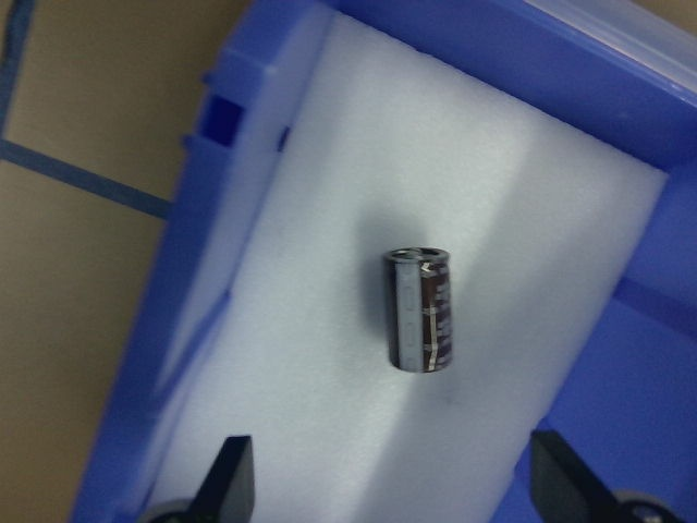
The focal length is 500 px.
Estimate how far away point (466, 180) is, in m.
0.250
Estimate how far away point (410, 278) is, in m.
0.232
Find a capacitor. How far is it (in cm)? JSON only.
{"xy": [417, 272], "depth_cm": 23.1}
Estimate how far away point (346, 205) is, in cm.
25.0
